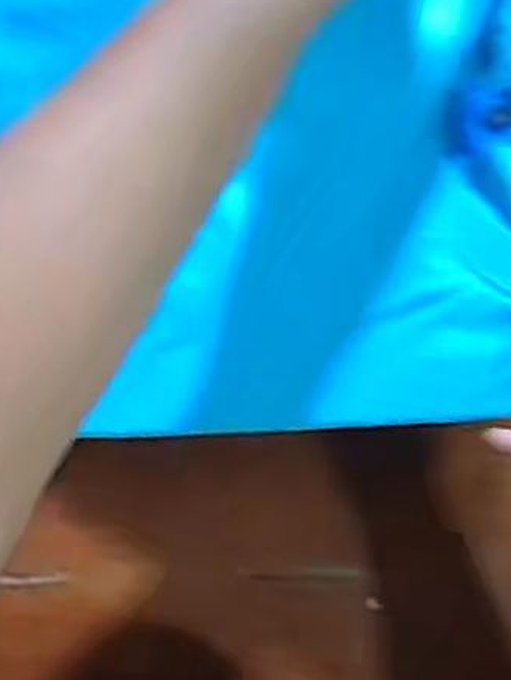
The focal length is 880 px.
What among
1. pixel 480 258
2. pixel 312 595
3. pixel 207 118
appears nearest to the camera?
pixel 207 118

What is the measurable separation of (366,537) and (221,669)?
10.6 cm

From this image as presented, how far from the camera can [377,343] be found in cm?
38.7

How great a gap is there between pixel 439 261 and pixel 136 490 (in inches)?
8.06

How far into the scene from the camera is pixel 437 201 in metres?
0.377

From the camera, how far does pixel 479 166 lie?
37.0 cm

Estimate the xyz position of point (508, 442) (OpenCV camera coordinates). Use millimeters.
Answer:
(104, 42, 366)

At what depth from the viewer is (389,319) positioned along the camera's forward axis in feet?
1.265

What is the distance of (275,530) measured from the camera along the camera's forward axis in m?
0.484

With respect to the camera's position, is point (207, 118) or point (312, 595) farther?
point (312, 595)

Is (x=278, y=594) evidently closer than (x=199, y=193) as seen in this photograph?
No

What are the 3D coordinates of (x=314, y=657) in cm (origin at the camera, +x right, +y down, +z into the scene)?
(3.1, 16.8, 46.4)

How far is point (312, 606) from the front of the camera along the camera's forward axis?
1.550 ft

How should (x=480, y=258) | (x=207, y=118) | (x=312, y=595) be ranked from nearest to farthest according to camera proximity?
(x=207, y=118), (x=480, y=258), (x=312, y=595)

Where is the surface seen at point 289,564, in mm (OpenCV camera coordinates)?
(18, 123, 479)

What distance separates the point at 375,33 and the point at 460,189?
0.082 meters

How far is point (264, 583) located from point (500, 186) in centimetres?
24.3

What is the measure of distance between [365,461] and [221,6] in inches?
11.23

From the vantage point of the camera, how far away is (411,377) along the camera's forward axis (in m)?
0.381

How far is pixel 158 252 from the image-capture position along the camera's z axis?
0.292 metres

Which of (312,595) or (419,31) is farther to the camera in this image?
(312,595)

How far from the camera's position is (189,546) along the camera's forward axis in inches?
18.69

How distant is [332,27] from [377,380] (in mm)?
159
